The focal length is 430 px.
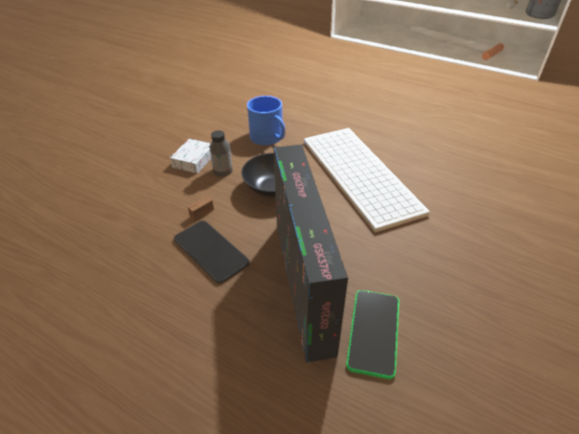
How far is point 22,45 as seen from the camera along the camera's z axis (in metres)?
1.616

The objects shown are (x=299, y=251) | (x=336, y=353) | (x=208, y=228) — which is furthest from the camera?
(x=208, y=228)

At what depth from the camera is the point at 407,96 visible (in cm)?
129.6

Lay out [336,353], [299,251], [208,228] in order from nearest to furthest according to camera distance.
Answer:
[299,251] < [336,353] < [208,228]

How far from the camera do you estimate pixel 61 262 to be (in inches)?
32.34

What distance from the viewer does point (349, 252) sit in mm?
833

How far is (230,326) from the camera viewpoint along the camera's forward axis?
28.11 inches

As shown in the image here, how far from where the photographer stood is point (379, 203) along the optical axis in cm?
91.2

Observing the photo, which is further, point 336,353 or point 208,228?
point 208,228

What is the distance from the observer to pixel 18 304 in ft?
2.462

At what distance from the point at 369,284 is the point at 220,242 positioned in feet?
0.976

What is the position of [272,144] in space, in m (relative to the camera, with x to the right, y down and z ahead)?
(-0.043, -0.188, 1.111)

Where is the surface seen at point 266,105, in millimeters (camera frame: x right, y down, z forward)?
(-61, -291, 1126)

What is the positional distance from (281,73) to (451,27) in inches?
28.59

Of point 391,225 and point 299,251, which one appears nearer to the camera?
point 299,251

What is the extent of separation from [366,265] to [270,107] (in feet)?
1.744

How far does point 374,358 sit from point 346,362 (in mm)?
43

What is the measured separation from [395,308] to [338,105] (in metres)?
0.715

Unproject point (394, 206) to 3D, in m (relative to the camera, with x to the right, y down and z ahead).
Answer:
(0.221, -0.022, 0.905)

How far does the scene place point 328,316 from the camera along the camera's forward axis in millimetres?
588

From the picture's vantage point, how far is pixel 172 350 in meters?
0.683

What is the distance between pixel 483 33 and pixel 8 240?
165.2 centimetres
